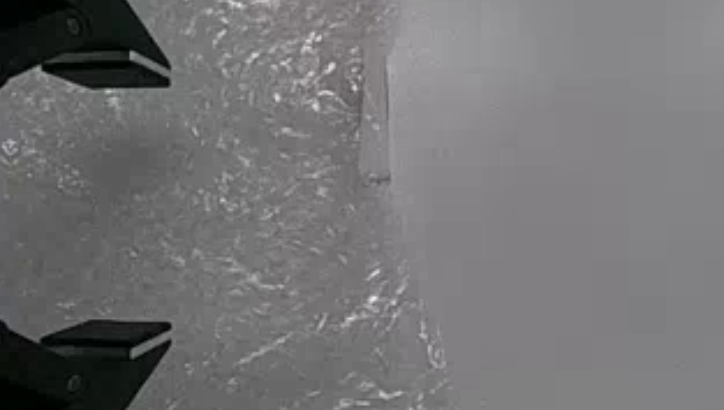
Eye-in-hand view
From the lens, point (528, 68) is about 23.8 cm away.
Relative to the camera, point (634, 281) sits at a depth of 23.6 cm.
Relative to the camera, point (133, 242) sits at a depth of 22.3 cm.
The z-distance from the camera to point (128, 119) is 22.5 cm.
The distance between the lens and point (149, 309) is 22.3 cm.
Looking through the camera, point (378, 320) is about 22.8 cm away.
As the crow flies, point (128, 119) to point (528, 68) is 18.5 cm.
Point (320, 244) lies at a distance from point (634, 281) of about 15.2 cm.
